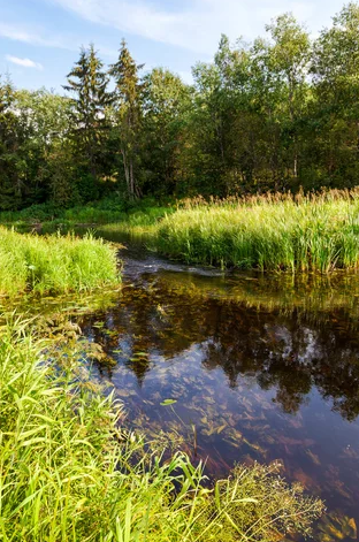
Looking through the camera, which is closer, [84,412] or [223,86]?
[84,412]

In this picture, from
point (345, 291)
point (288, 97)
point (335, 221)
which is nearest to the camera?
point (345, 291)

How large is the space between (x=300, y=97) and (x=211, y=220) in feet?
66.0

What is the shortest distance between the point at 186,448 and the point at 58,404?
128 cm

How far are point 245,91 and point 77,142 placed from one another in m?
21.9

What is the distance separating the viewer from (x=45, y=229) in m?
27.0

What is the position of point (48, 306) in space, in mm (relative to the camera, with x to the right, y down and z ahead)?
(-2529, 677, 7004)

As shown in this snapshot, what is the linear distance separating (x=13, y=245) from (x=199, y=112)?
23.8m

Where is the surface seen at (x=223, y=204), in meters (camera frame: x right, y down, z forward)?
(1.95, -2.95, 15.52)

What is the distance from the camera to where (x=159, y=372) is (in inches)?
189

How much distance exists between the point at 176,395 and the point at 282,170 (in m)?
26.0

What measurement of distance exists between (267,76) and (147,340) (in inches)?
1063

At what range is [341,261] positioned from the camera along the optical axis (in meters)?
9.52

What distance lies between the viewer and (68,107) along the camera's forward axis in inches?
1603

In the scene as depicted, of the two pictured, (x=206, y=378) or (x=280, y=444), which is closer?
(x=280, y=444)

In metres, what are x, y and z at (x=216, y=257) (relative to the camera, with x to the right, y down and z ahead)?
(1.19, -0.46, 11.37)

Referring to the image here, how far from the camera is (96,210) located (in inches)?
1300

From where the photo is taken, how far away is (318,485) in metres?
2.88

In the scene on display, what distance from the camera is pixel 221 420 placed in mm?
3749

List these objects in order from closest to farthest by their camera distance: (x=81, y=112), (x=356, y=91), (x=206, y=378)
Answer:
(x=206, y=378), (x=356, y=91), (x=81, y=112)

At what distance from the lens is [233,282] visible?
30.2ft

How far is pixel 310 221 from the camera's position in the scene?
9.56 metres

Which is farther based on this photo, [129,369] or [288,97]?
[288,97]
